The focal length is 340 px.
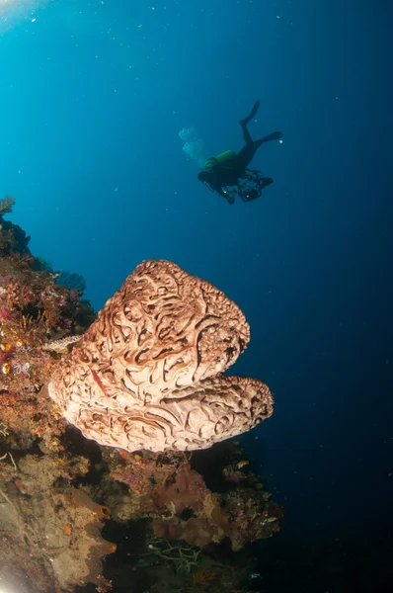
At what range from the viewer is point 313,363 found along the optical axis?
204 ft

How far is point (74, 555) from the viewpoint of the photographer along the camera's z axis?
577 centimetres

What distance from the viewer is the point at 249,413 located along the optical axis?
4.06 metres

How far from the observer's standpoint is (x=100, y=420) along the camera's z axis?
3.80 meters

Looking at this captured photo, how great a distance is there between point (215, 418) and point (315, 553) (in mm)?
13508

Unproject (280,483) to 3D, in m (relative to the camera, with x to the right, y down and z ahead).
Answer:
(7.75, 17.17, 31.05)

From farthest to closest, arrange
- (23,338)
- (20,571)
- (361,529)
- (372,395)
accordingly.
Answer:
(372,395)
(361,529)
(20,571)
(23,338)

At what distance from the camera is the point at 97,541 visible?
5.48 meters

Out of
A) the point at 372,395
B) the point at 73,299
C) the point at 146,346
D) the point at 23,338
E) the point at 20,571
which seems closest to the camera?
the point at 146,346

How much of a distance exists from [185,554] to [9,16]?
4353 inches

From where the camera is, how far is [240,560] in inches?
248

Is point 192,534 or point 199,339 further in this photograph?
point 192,534

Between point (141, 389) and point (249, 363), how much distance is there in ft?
211

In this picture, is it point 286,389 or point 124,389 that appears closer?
point 124,389

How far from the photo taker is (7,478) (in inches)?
231

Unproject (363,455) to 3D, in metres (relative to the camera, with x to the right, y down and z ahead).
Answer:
(18.08, 17.12, 36.56)

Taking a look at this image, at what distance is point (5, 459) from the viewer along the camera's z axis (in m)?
5.77

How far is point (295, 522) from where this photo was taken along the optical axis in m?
24.0

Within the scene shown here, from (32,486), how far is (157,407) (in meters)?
3.67

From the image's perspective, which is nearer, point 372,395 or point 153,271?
point 153,271

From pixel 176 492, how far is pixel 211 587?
188 cm

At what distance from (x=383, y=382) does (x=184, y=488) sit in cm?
5302

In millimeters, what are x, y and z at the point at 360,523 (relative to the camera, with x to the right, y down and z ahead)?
(11288, 15559, 23234)
